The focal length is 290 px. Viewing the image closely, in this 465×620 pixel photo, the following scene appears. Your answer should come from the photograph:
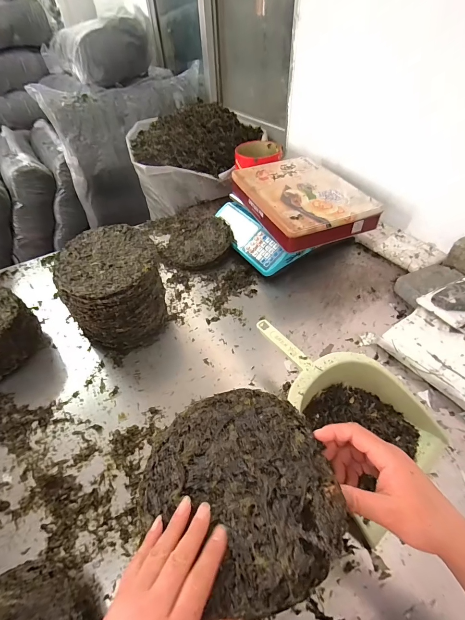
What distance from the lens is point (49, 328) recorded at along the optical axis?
727 mm

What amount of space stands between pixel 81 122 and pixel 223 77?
0.757 m

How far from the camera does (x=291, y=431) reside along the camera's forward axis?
31.9 centimetres

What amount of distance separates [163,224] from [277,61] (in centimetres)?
88.6

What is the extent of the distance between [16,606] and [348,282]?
864 mm

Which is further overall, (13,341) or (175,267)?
(175,267)

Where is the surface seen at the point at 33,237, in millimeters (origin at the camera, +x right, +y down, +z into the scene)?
(-1128, -411, 1667)

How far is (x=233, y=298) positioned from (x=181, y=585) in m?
0.609

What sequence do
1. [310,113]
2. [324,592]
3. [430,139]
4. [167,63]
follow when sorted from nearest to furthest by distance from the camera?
1. [324,592]
2. [430,139]
3. [310,113]
4. [167,63]

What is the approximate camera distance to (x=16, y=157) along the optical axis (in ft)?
4.980

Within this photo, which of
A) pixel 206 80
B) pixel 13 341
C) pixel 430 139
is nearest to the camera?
pixel 13 341

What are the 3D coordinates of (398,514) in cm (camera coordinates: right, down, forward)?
(14.4, 17.8, 25.5)

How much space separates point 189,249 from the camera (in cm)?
90.1

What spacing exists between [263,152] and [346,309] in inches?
28.80

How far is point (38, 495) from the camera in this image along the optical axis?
1.547 feet

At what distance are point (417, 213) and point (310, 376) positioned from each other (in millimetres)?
711

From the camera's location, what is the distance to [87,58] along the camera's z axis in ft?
4.562

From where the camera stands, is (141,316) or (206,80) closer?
(141,316)

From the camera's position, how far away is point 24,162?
1483 millimetres

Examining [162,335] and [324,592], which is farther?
[162,335]

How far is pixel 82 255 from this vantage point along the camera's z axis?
0.611 m

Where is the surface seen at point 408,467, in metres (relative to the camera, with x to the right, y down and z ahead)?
(0.160, 0.144, 0.268)

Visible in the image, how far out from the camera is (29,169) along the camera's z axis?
145.5cm
